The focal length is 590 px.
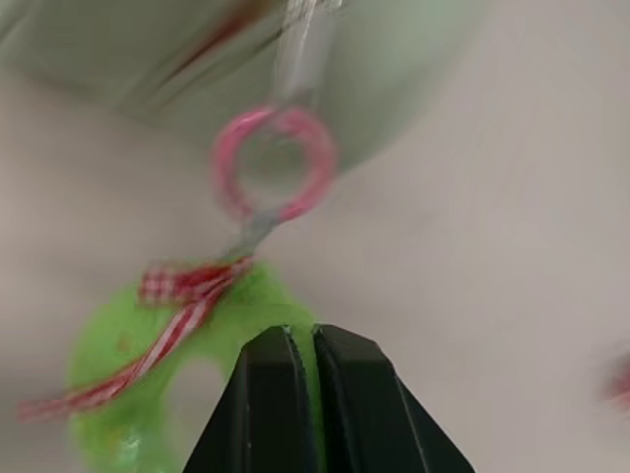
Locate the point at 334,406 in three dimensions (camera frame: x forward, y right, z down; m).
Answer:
(0.075, 0.002, 0.022)

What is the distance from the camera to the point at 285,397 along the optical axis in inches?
2.86

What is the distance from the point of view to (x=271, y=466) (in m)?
0.063

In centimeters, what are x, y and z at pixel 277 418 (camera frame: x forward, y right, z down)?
(6.9, -0.4, 2.2)

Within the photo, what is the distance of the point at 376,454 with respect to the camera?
0.217ft

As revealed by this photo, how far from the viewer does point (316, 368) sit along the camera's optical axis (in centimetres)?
8.7

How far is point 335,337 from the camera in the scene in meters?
0.089

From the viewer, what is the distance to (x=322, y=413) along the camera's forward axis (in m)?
0.082

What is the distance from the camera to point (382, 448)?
0.067 metres

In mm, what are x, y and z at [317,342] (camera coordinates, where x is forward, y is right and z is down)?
(90, 0, 16)

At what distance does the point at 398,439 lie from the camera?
0.225ft

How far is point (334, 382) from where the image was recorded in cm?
7.7
